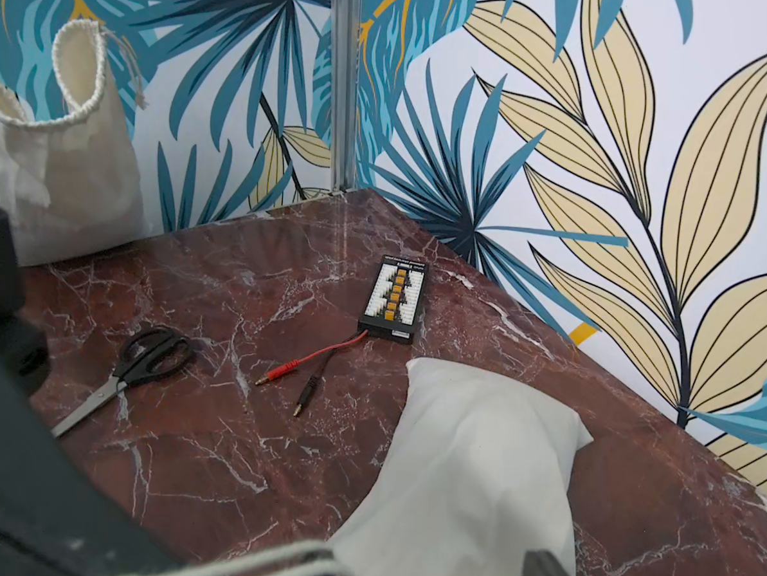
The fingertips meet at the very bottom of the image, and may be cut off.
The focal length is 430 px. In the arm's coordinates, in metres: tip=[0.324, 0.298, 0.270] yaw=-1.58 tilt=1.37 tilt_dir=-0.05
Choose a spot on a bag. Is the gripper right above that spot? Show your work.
Bag: at (53, 168)
Where the gripper would land: below the image
Error right in the image ≈ -0.308 m
Error up in the image ≈ 0.316 m
Image right, in the arm's axes = (cos(yaw), sin(yaw)) = (cos(-1.58), sin(-1.58)) = (-0.009, -1.000)
Image up, in the arm's axes = (-sin(yaw), cos(yaw)) = (1.000, -0.009)
Move = error right * image right + error up * image up = -0.308 * (-0.009, -1.000) + 0.316 * (1.000, -0.009) = (0.319, 0.305) m
New position = tip + move = (0.324, 0.298) + (0.319, 0.305) = (0.643, 0.603) m
Length of the move = sqrt(0.319^2 + 0.305^2) = 0.441 m
Lined up (within 0.02 m)? 0.441 >= 0.02, so no
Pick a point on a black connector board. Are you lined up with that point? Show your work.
Black connector board: at (392, 308)
Where the gripper would land: below the image
Error right in the image ≈ -0.009 m
Error up in the image ≈ 0.388 m
Image right, in the arm's axes = (cos(yaw), sin(yaw)) = (cos(-1.58), sin(-1.58)) = (-0.009, -1.000)
Image up, in the arm's axes = (-sin(yaw), cos(yaw)) = (1.000, -0.009)
Move = error right * image right + error up * image up = -0.009 * (-0.009, -1.000) + 0.388 * (1.000, -0.009) = (0.388, 0.006) m
New position = tip + move = (0.324, 0.298) + (0.388, 0.006) = (0.712, 0.304) m
Length of the move = sqrt(0.388^2 + 0.006^2) = 0.388 m
Lined up (within 0.02 m)? 0.388 >= 0.02, so no
